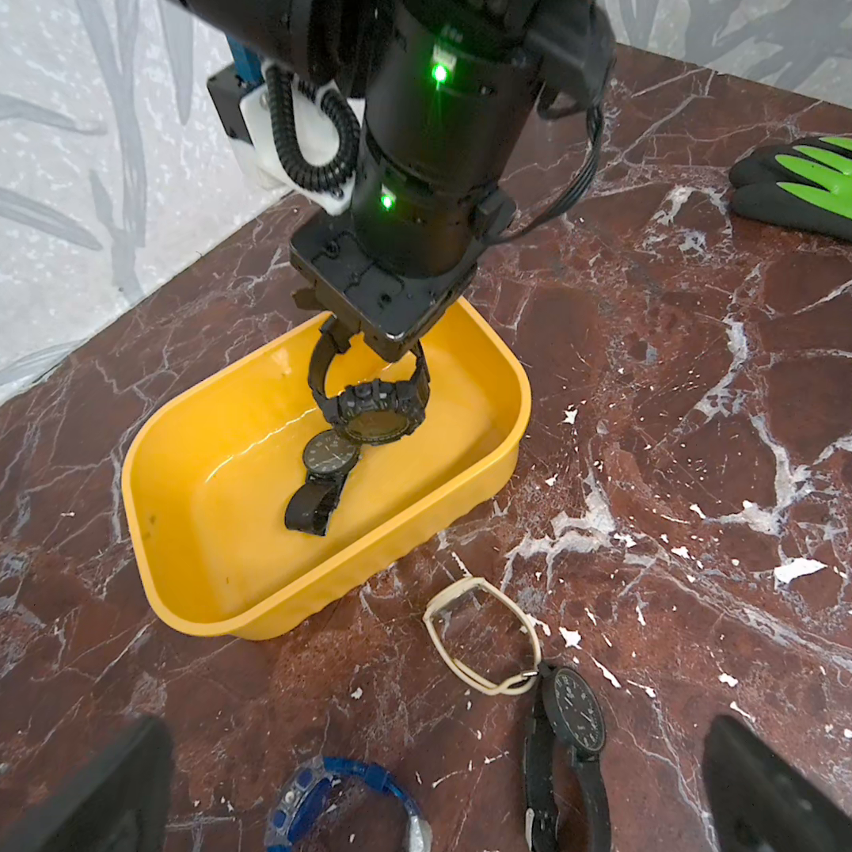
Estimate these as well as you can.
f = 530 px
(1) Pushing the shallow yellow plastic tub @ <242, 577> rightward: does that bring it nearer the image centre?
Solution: Yes
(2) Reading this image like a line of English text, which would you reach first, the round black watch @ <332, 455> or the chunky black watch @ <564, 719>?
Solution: The round black watch
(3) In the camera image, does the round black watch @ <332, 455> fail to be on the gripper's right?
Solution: Yes
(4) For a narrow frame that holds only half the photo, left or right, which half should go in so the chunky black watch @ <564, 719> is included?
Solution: Right
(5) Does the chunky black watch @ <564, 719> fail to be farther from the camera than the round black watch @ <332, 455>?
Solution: Yes
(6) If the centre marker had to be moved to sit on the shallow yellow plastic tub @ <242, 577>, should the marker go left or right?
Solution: Left
